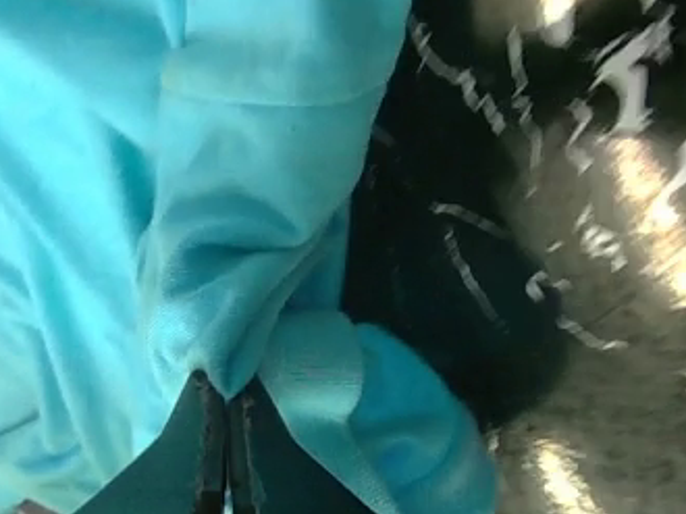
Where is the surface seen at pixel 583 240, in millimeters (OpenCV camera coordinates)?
(46, -3, 165)

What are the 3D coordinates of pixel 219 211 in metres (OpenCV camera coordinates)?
(-0.023, -0.008, 0.151)

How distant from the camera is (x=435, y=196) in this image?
177mm

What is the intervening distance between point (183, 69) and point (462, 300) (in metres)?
0.081

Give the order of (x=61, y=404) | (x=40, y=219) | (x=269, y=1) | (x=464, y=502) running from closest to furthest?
1. (x=269, y=1)
2. (x=464, y=502)
3. (x=40, y=219)
4. (x=61, y=404)

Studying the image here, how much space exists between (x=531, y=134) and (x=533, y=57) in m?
0.015

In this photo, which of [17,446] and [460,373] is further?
[17,446]

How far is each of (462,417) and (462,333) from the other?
0.063ft

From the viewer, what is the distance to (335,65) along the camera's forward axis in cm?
14.3

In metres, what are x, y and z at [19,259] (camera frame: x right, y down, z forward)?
(-0.113, 0.001, 0.275)

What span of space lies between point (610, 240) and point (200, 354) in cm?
8.0

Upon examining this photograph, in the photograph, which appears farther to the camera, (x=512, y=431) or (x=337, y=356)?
(x=512, y=431)

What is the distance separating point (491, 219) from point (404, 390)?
0.136ft

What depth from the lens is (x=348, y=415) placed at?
6.17 inches

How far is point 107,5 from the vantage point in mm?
196

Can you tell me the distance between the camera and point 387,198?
0.604ft

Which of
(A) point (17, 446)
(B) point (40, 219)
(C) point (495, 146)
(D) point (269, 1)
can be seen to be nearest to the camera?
(D) point (269, 1)

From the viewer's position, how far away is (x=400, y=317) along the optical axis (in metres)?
0.203

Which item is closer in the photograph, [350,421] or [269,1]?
[269,1]

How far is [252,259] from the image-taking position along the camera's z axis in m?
0.149

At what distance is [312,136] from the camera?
0.485ft

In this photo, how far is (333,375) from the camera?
0.506ft

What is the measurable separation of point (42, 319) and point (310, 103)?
0.177m
